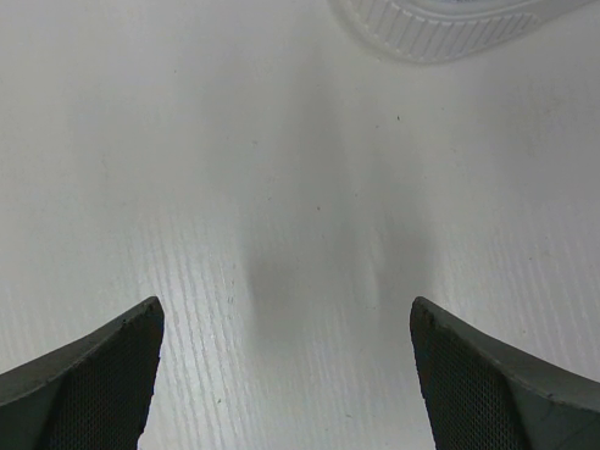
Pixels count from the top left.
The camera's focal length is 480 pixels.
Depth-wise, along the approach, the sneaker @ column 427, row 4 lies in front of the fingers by 7 cm.
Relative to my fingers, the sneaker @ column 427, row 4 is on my right.
